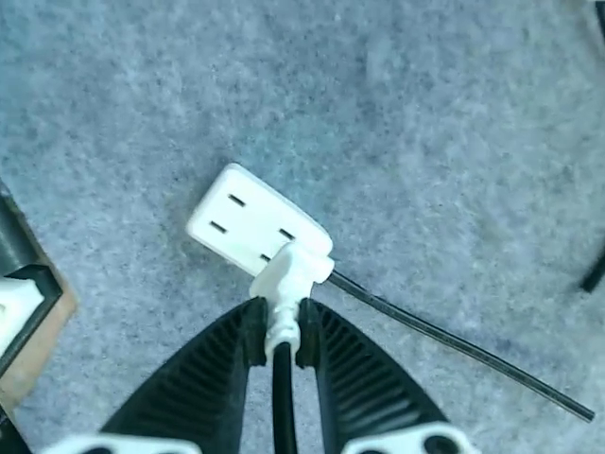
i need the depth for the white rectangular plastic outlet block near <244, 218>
The camera is 6.3 inches from the white rectangular plastic outlet block near <244, 218>.

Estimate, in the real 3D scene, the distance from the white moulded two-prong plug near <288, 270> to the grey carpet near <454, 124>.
About 3.5 inches apart.

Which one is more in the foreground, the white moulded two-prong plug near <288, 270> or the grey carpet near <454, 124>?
The white moulded two-prong plug, by the look of it.

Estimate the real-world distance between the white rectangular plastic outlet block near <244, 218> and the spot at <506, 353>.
It's about 5.2 inches.

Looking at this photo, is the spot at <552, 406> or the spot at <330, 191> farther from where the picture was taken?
The spot at <552, 406> is the farther one.

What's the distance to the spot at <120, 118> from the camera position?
The camera is 6.4 inches from the spot at <120, 118>.

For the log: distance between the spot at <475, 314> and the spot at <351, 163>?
It's about 3.4 inches.

